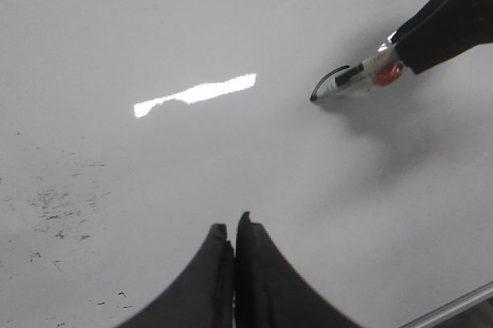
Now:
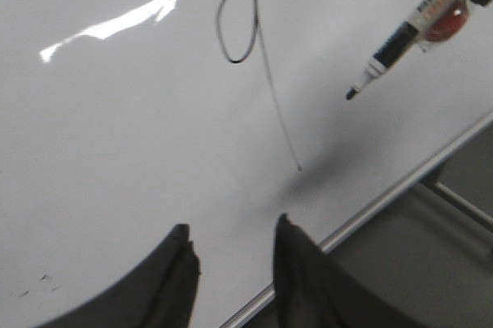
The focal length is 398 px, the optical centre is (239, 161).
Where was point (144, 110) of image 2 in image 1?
[239, 164]
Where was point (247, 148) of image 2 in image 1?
[323, 219]
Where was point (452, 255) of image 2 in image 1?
out of view
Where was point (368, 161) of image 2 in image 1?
[443, 262]
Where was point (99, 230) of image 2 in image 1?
[176, 263]
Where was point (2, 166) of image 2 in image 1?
[117, 186]
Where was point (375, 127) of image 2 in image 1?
[455, 228]
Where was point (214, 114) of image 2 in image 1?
[299, 180]
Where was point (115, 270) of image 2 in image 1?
hidden
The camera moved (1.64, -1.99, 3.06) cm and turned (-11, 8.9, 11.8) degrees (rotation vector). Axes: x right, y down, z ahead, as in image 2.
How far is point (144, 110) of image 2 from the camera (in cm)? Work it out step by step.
Same point in image 1: (239, 164)
Lens distortion: small
Without the rotation = (239, 164) rotated by (11, -8.9, -11.8) degrees = (169, 93)
Disparity in x = 169 - 144 = 25 px
Pixels from centre = 169 - 239 = -70 px
Depth = (focal length * move right - pixels from centre * move ahead) / disparity = (398 * 1.64 - (-70) * 3.06) / 25 = (652.72 - (-214.2)) / 25 = 866.92 / 25 = 34.7 cm
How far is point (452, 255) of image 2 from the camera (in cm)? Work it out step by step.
Same point in image 1: out of view, so can't triangulate
Depth by eye: about 112.7 cm
